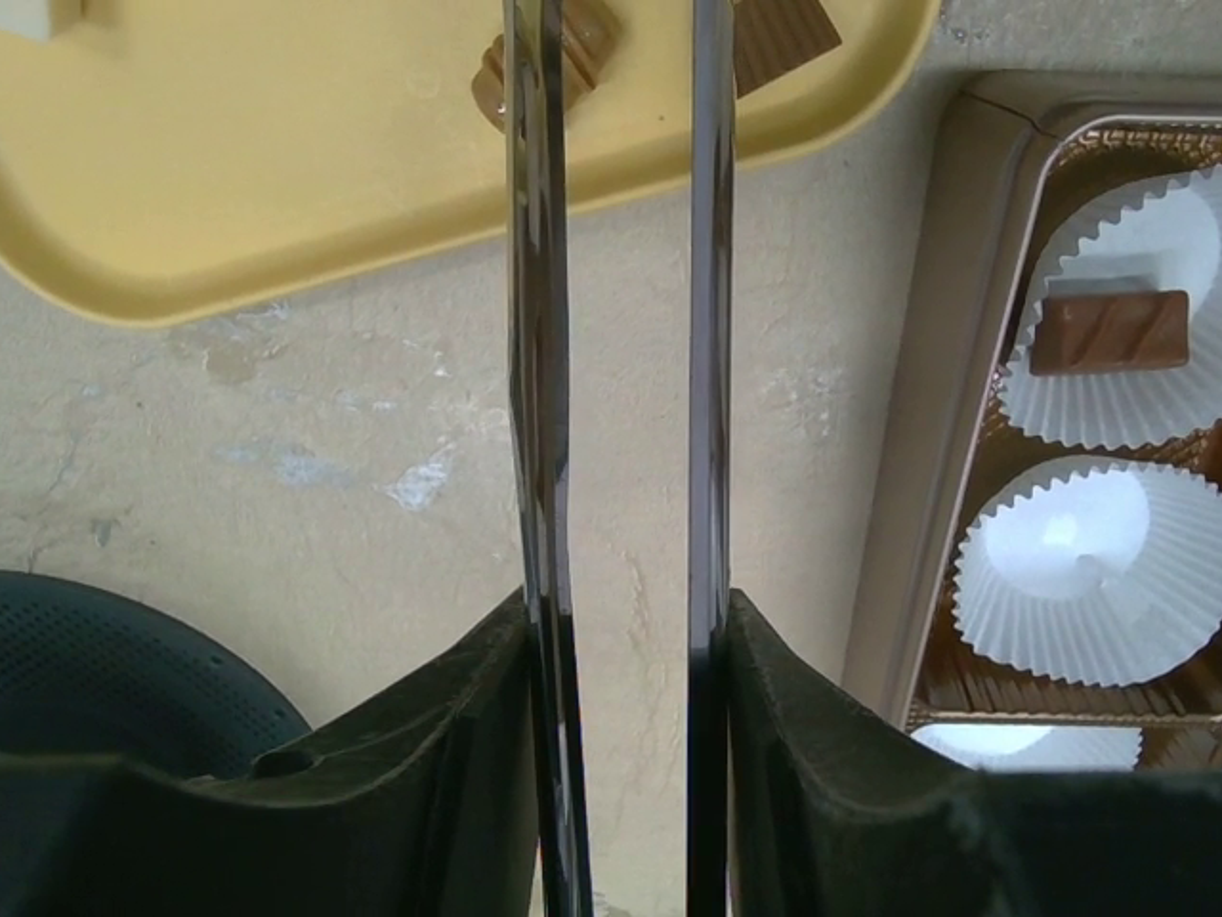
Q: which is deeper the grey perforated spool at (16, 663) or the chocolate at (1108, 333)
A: the grey perforated spool
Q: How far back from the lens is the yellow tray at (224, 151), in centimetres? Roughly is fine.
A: roughly 19 centimetres
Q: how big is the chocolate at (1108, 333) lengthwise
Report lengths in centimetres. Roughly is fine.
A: roughly 4 centimetres
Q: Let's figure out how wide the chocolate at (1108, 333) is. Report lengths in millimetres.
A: roughly 19 millimetres
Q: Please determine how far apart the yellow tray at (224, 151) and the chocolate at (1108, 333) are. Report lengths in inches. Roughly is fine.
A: roughly 8 inches
